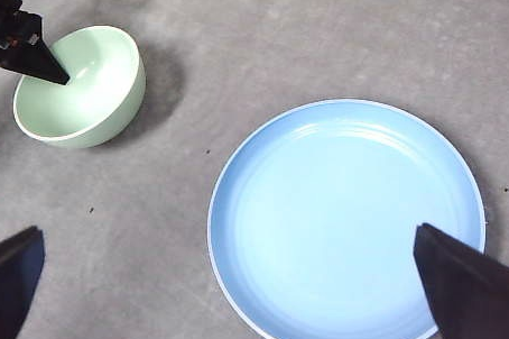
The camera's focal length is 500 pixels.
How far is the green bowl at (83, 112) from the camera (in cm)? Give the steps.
True size ≈ 13.1 cm
Edge pixels: (38, 139), (132, 39)
Apparent size = √((132 - 38)² + (139 - 39)²) = 137 px
Depth = focal length × true size / apparent size = 500 × 13.1 / 137 = 47.8 cm
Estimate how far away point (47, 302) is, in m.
0.435
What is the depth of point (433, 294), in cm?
11.2
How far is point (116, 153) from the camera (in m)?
0.497
